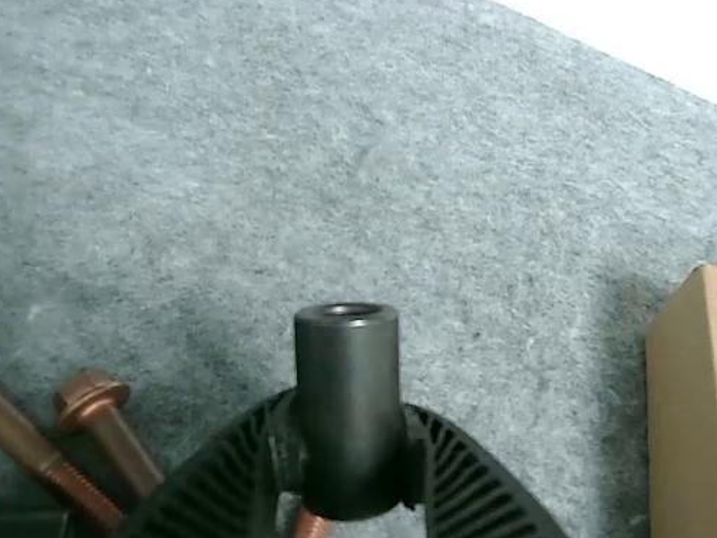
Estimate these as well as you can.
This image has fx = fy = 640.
* **farther-by the surface at [192, 42] vs the sleeve seen at [346, 405]:** 18.7 cm
* **nearer to lens (the surface at [545, 449] / the surface at [578, 147]):** the surface at [545, 449]
* **estimated 3D distance, the sleeve seen at [346, 405] to the surface at [578, 147]:** 24.7 cm
* **farther target (the surface at [225, 188], the surface at [677, 458]):** the surface at [225, 188]
* **the surface at [200, 119] camera range:** 26.5 cm
